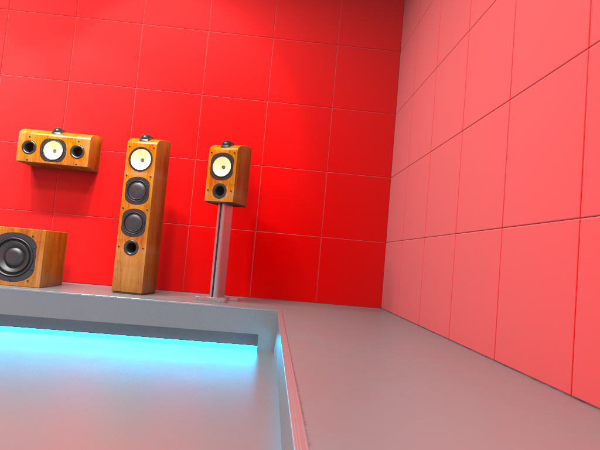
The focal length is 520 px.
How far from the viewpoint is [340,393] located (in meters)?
1.26

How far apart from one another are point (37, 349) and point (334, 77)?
2.77 m

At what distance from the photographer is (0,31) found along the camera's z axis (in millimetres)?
3904

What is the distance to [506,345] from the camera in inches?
73.2

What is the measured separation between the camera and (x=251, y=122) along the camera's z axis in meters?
3.97

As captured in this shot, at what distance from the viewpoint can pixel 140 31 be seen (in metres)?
3.96

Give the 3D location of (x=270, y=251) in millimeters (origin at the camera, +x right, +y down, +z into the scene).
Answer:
(-223, 197, 3919)

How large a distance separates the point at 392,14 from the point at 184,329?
285 centimetres

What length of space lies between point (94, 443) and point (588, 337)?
4.56 feet

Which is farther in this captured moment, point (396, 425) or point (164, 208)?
point (164, 208)

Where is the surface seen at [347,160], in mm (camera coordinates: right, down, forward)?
(362, -493, 3992)

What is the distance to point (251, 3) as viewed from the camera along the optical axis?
13.2ft

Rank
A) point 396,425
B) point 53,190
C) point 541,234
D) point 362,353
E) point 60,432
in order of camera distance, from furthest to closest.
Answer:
point 53,190
point 362,353
point 541,234
point 60,432
point 396,425

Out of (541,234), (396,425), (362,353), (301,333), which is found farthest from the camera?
(301,333)

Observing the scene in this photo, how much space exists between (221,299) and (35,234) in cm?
122

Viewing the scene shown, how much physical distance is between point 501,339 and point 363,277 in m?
2.06

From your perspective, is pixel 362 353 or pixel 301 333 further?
pixel 301 333

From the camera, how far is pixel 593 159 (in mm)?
1445

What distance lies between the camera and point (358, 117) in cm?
402

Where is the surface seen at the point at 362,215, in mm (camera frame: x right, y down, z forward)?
(482, -69, 3974)

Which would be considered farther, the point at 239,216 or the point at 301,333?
the point at 239,216

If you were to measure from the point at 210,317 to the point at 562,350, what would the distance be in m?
2.05

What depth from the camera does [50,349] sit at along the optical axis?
2.64m
